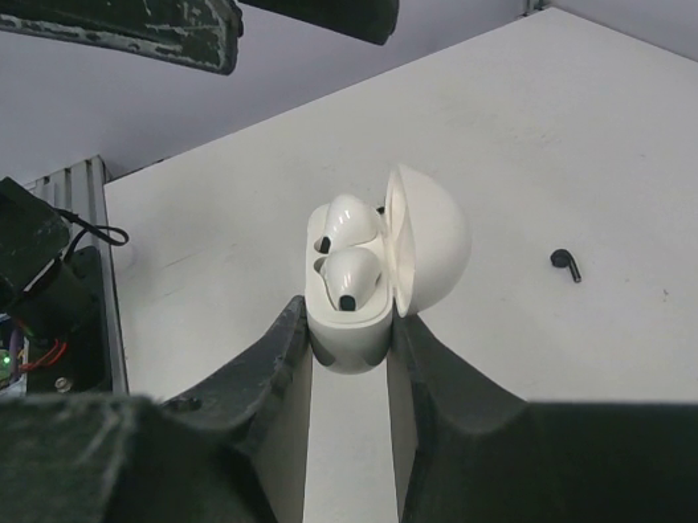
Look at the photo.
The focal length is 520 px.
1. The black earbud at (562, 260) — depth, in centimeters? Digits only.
42.5
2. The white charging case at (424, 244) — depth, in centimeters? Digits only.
11.5
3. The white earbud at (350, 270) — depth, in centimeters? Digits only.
11.6
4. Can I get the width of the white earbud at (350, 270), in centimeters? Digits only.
1.3
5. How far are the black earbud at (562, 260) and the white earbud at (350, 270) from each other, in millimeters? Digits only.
353
